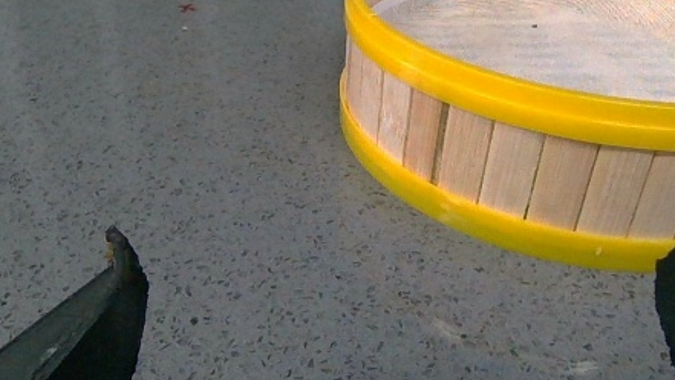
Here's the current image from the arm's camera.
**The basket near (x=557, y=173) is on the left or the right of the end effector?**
Right.

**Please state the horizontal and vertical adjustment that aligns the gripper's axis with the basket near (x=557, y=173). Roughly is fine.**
Right: 7 cm / down: 4 cm.

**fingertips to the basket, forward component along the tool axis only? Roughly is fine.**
10 cm.

